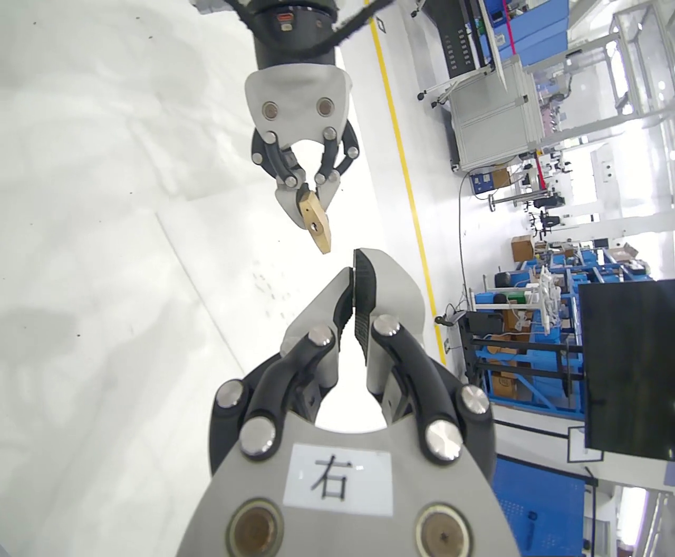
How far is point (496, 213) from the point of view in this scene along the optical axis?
4.163m

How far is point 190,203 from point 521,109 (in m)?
3.211

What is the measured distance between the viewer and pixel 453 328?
2.495 m

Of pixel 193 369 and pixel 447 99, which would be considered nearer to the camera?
pixel 193 369

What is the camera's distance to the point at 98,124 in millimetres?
218

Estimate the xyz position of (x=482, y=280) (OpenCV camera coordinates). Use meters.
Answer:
(1.917, 0.212, 3.351)

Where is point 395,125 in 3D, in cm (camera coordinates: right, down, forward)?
(46.2, -116.5, 206.3)

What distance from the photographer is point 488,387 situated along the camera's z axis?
254.9 cm

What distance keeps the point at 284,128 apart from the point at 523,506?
12.170ft

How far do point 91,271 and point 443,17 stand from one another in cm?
342.9

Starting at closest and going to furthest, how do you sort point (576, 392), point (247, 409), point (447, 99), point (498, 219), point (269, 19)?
point (247, 409), point (269, 19), point (576, 392), point (447, 99), point (498, 219)

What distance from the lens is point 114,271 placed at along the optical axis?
8.81 inches

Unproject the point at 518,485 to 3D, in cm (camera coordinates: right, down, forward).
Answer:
(187.2, 232.9, 240.2)

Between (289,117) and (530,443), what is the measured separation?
3.646 m

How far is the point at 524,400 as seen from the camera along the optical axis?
2369 mm

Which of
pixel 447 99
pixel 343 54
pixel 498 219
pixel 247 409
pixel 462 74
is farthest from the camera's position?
pixel 498 219

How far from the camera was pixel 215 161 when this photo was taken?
0.295 meters

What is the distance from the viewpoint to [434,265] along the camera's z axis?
235.0 centimetres

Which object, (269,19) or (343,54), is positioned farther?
(343,54)

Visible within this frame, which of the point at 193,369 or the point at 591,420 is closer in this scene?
the point at 193,369

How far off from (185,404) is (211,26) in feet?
1.505

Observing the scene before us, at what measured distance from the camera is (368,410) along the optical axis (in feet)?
1.470

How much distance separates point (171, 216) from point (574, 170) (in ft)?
25.390
